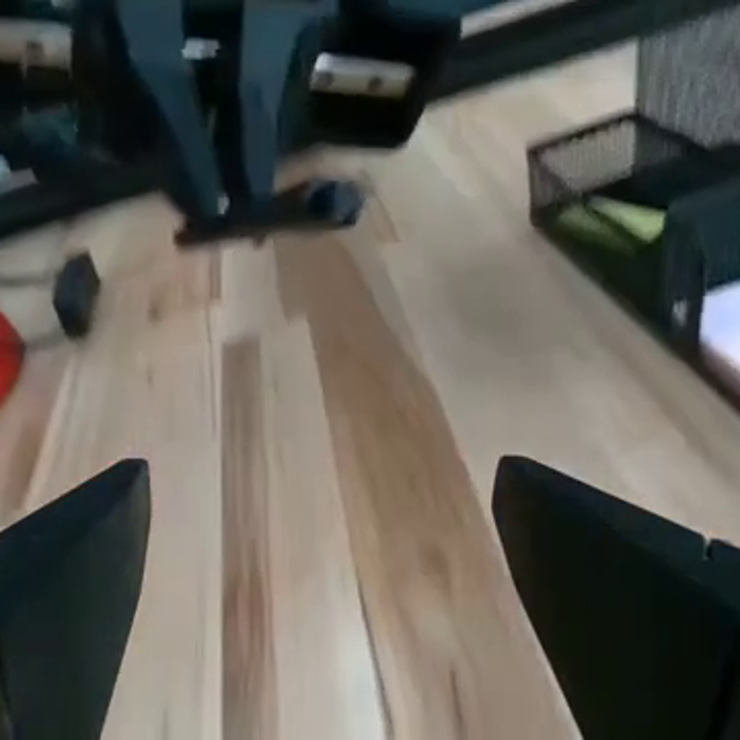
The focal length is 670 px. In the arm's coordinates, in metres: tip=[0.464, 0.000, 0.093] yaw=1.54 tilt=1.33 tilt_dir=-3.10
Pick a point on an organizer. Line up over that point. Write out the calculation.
Organizer: pixel (724, 198)
Going straight down, the gripper lands: below the image
Offset right in the image ≈ 0.127 m
Offset up in the image ≈ 0.124 m
Image right, in the arm's axes = (cos(yaw), sin(yaw)) = (cos(1.54), sin(1.54)) = (0.031, 1.000)
Image up, in the arm's axes = (-sin(yaw), cos(yaw)) = (-1.000, 0.031)
Move = offset right × image right + offset up × image up = 0.127 × (0.031, 1.000) + 0.124 × (-1.000, 0.031) = (-0.120, 0.131) m
Goal = tip + move = (0.464, 0.000) + (-0.120, 0.131) = (0.344, 0.131) m
Distance to move = √((-0.120)² + 0.131²) = 0.178 m
Lined up before the move (within 0.02 m)? 0.178 ≥ 0.02, so no
